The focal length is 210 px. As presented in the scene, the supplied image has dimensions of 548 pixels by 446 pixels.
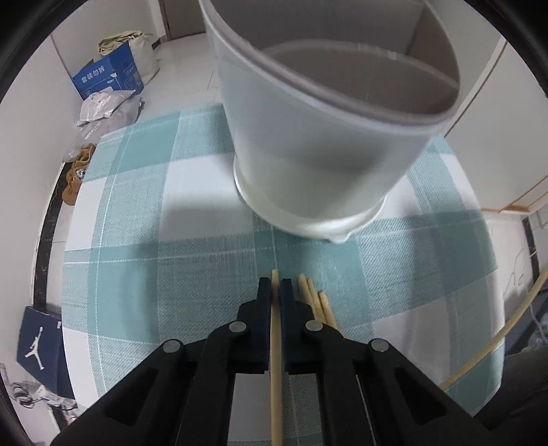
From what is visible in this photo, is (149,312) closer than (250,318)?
No

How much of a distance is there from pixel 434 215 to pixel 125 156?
0.999ft

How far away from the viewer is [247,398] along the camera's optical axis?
0.10 m

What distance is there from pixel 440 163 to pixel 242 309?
251mm

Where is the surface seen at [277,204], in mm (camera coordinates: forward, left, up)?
(117, -2, 17)

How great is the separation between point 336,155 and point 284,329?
6.6 cm

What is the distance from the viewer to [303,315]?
0.09 meters

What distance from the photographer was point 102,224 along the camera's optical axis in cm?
14.0

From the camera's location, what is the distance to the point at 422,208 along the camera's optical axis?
15.3cm

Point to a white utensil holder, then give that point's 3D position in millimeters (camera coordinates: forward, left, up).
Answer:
(318, 144), at (61, -14, 28)

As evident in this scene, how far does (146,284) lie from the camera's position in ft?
0.41

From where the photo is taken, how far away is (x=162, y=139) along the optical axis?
17.3cm

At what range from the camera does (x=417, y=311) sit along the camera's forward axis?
0.401ft

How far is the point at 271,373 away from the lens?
10.6 cm

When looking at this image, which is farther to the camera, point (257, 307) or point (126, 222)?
point (126, 222)

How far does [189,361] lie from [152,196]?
135 mm

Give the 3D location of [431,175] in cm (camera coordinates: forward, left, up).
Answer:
(16.8, -16.4, 6.1)

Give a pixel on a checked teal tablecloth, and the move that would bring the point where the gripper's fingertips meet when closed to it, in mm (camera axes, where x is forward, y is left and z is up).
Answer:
(144,274), offset (-2, 92, 6)
